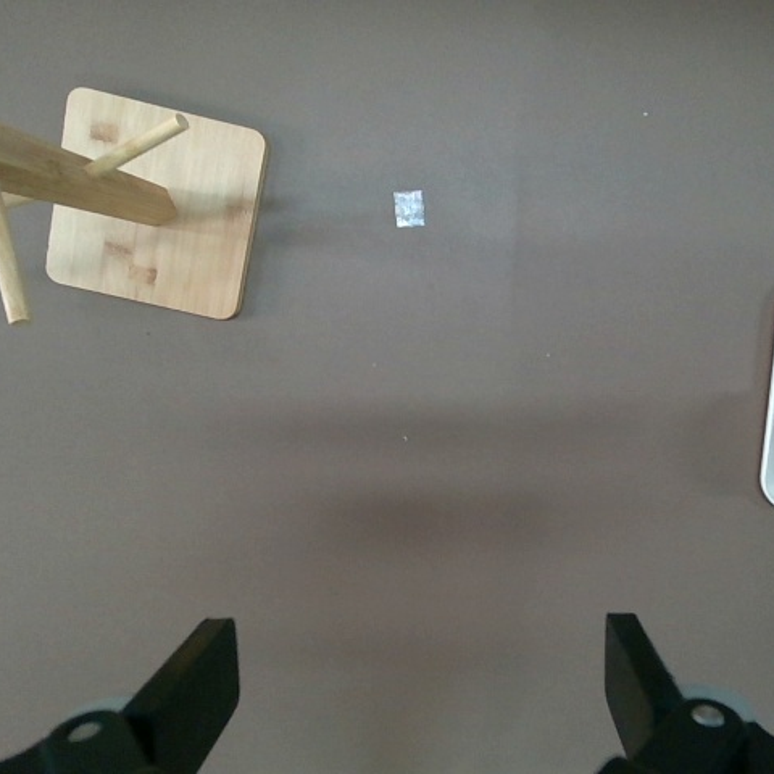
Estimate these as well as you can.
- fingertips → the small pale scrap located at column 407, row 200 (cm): 43.7
